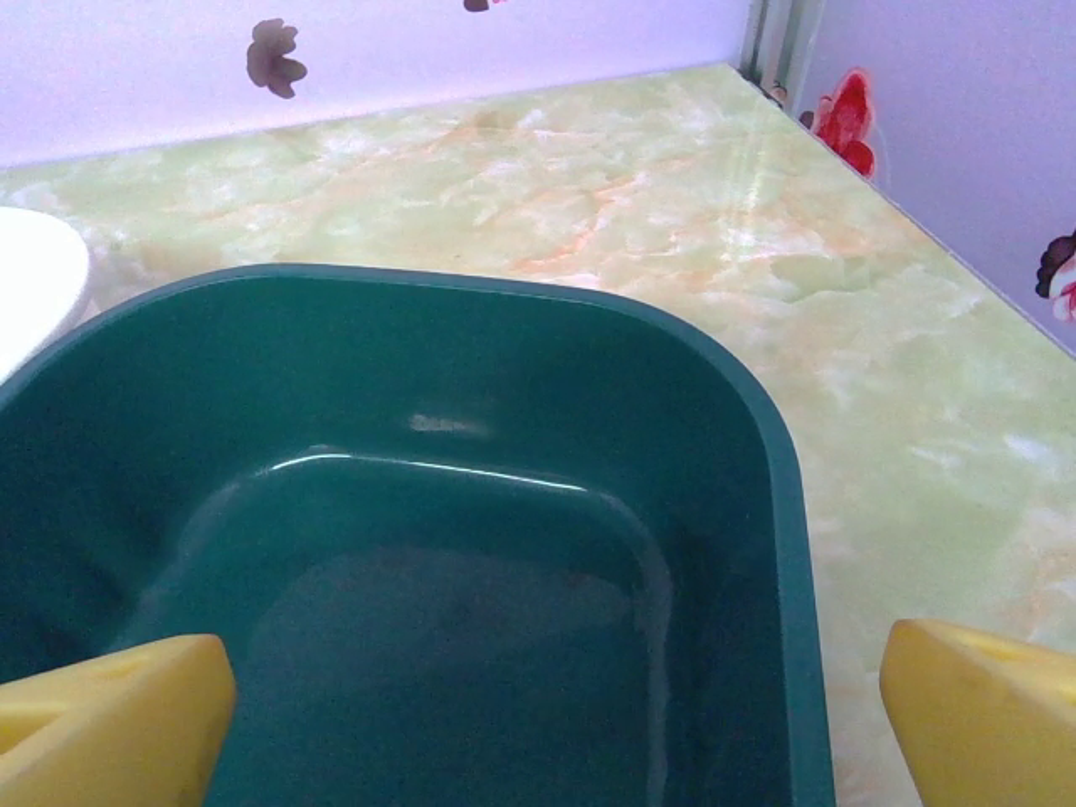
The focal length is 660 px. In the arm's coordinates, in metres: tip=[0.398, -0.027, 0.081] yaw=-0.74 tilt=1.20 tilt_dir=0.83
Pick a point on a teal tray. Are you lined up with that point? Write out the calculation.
Teal tray: pixel (479, 522)
Where the gripper would land, going straight down: (564, 784)
Offset right in the picture ~ -0.020 m
Offset up in the picture ~ 0.065 m
Picture right, in the arm's axes = (cos(yaw), sin(yaw)) = (cos(-0.74), sin(-0.74)) = (0.738, -0.674)
Picture up, in the arm's axes = (-sin(yaw), cos(yaw)) = (0.674, 0.738)
Move = offset right * picture right + offset up * picture up = -0.020 * (0.738, -0.674) + 0.065 * (0.674, 0.738) = (0.029, 0.061) m
Goal = tip + move = (0.398, -0.027) + (0.029, 0.061) = (0.427, 0.034) m
Distance to move = sqrt(0.029**2 + 0.061**2) = 0.068 m
Lined up (within 0.02 m)? 0.068 >= 0.02, so no
